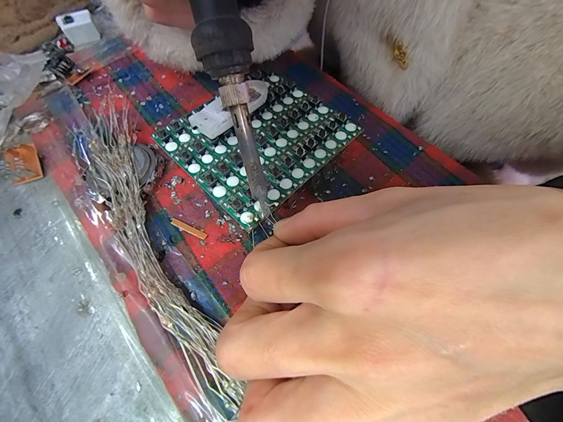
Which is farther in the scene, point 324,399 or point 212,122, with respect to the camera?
point 212,122

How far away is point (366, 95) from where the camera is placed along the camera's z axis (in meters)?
0.20

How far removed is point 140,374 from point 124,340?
1.8 cm

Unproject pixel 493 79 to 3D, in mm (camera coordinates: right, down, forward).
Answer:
(108, -67, 136)

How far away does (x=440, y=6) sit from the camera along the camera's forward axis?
12.4 centimetres

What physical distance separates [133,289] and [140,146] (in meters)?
0.09

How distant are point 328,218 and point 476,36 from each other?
0.12 metres

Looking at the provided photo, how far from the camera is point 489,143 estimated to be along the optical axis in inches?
6.30

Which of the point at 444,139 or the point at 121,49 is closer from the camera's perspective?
the point at 444,139

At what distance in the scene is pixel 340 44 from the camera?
192 mm

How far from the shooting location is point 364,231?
0.07m

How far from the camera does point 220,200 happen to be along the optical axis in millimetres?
141

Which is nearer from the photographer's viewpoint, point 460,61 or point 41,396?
point 41,396

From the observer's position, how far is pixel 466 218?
65mm

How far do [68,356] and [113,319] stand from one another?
0.90 inches

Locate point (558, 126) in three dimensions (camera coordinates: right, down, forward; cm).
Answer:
(13.3, -4.1, 12.8)

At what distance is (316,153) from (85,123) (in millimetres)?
163

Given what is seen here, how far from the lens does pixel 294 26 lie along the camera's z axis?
0.529 ft

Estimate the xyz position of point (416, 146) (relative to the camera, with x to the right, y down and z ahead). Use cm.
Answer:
(8.7, -4.1, 17.3)

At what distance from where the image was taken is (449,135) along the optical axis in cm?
17.8

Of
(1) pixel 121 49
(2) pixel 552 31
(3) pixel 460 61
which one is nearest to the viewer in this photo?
(2) pixel 552 31

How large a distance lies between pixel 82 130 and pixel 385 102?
0.21 meters

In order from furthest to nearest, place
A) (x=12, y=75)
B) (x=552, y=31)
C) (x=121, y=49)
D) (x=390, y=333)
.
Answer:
1. (x=121, y=49)
2. (x=12, y=75)
3. (x=552, y=31)
4. (x=390, y=333)
